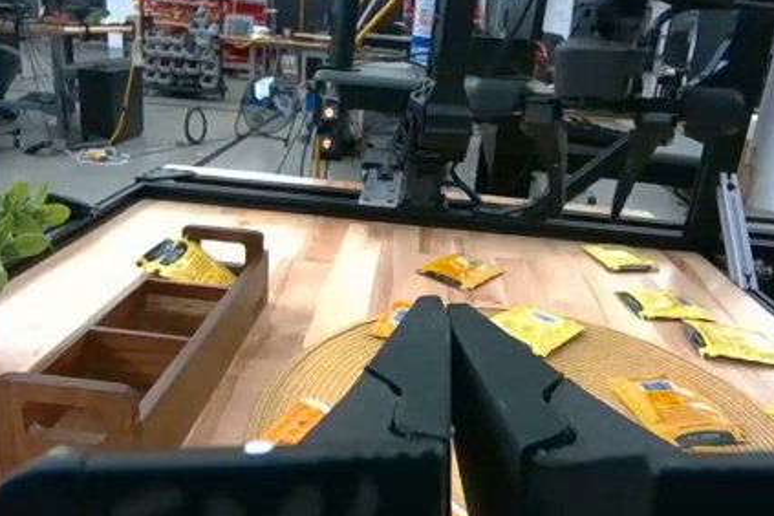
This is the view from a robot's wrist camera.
In the wrist view, the vertical jog that puts the tool tip in line with the wooden box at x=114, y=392 is 13 cm down.
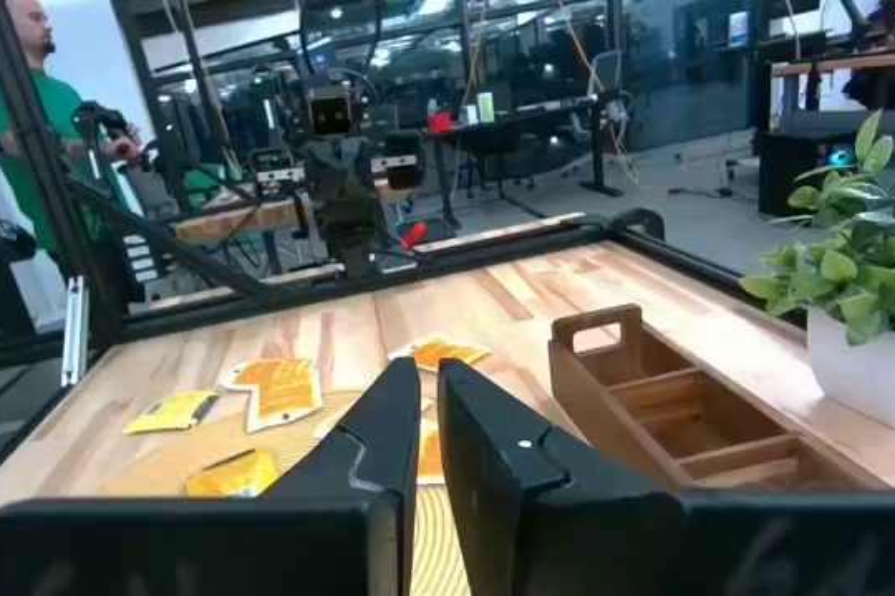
In the wrist view, the vertical jog that puts the tool tip in line with the wooden box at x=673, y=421 is 15 cm down.
